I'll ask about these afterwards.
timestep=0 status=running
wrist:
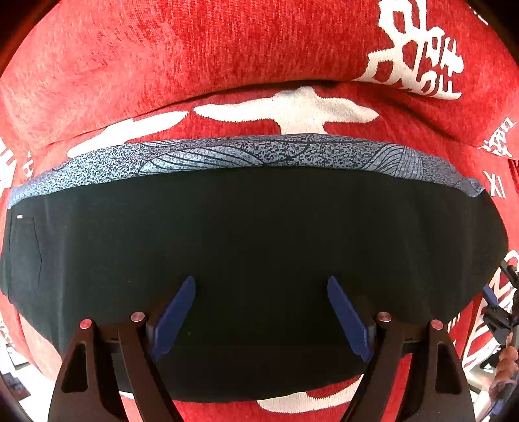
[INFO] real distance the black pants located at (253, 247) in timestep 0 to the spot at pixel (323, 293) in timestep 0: 6 cm
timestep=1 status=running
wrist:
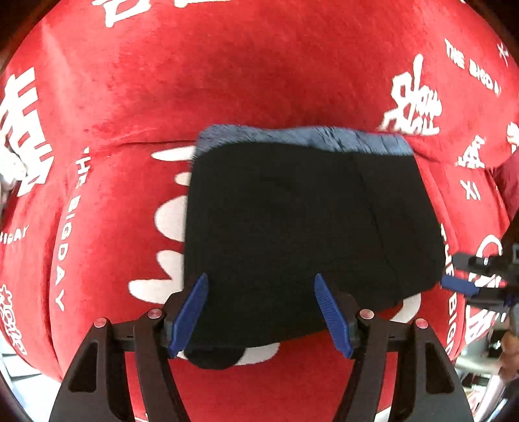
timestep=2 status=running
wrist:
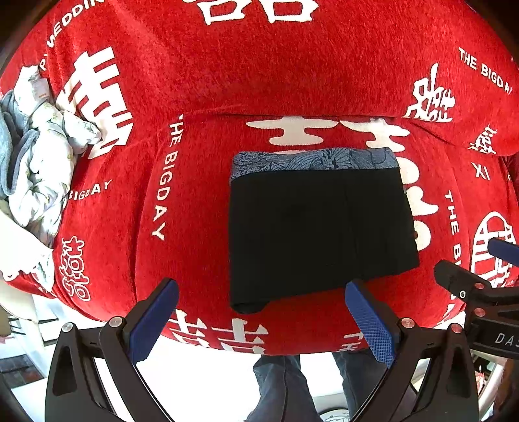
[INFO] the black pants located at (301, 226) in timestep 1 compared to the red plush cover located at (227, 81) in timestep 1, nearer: the black pants
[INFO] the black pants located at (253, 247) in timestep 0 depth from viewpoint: 13 cm
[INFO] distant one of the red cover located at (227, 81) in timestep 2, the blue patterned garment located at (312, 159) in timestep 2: the red cover
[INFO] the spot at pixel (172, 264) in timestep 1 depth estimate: 20 cm
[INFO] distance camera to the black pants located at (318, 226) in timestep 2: 24 cm
